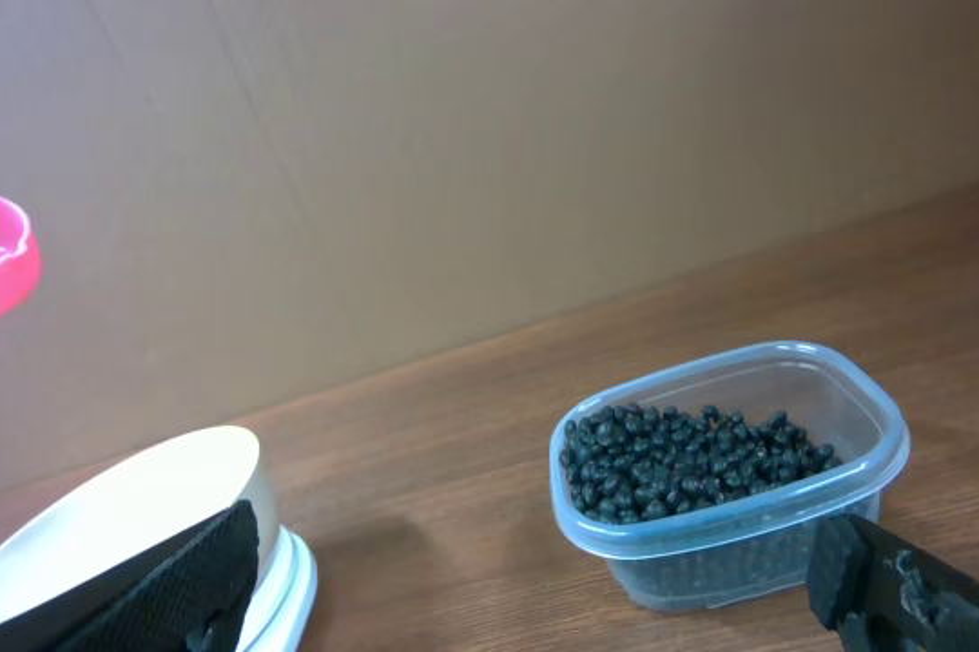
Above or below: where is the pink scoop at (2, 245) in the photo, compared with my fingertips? In the photo, the pink scoop at (2, 245) is above the fingertips.
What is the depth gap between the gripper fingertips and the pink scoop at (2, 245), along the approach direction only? 18.9 cm more.
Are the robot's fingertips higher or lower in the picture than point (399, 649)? In the picture, the robot's fingertips appear higher than point (399, 649).
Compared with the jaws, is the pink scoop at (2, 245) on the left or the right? From what I can see, left.
